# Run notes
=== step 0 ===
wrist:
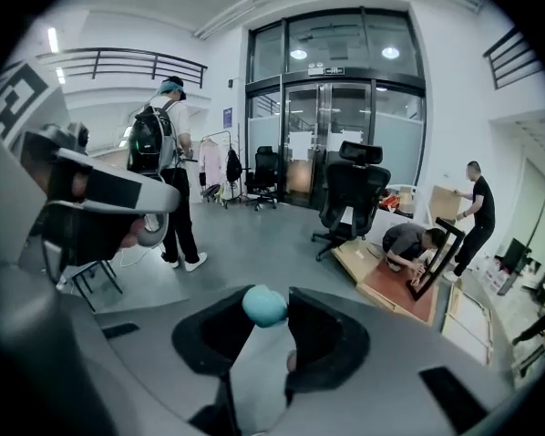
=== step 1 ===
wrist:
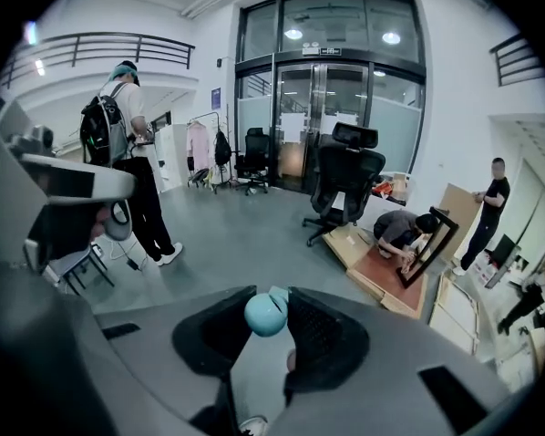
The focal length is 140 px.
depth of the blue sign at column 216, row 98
2.14 meters
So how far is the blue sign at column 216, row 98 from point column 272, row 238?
2.89 meters
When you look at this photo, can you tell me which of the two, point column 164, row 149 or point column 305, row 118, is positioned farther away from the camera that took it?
point column 164, row 149
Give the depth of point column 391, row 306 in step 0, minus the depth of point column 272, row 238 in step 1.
-0.72 meters
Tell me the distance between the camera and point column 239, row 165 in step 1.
2.61 meters
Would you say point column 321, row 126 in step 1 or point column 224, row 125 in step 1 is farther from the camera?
point column 224, row 125 in step 1
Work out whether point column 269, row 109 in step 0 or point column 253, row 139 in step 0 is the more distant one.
point column 253, row 139 in step 0
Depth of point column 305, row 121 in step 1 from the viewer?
2.05 meters
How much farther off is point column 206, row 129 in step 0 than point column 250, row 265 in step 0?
1.60 meters
